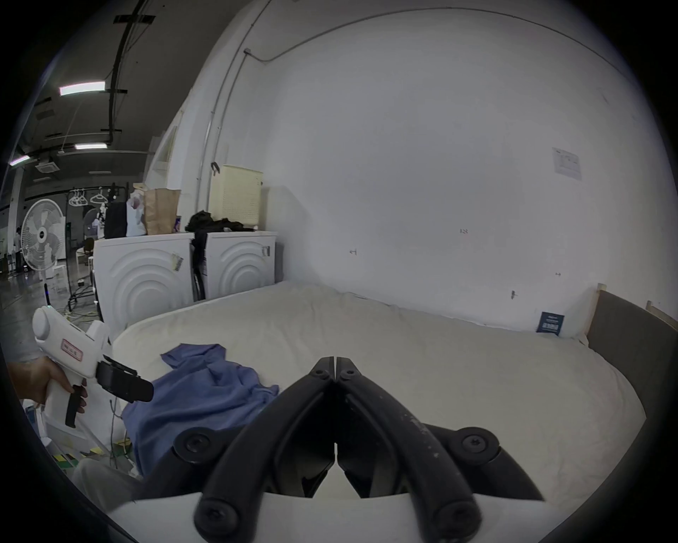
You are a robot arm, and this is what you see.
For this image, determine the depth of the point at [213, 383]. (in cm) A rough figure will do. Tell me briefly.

36 cm or so.

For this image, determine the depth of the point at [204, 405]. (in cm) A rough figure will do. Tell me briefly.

29 cm or so.

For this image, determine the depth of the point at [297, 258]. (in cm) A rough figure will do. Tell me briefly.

152 cm or so.

